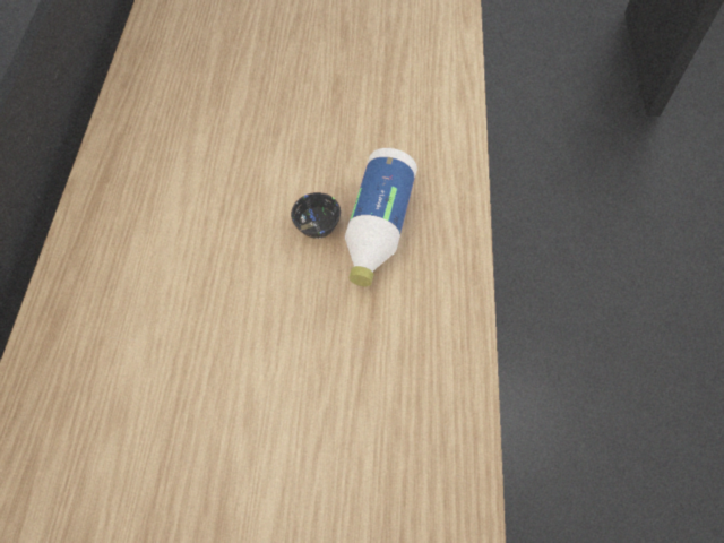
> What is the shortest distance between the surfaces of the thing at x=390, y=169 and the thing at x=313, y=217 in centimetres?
2 cm.
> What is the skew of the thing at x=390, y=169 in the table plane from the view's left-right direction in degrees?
76 degrees.
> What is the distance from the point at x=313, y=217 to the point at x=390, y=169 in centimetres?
13 cm.
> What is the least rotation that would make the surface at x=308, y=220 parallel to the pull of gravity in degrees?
89 degrees.
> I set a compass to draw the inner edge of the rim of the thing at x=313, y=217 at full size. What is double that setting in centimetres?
6 cm.
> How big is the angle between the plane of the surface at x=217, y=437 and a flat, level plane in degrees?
0 degrees.
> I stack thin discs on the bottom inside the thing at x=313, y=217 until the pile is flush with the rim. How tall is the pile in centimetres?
2 cm.
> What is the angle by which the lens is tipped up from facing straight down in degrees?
29 degrees.
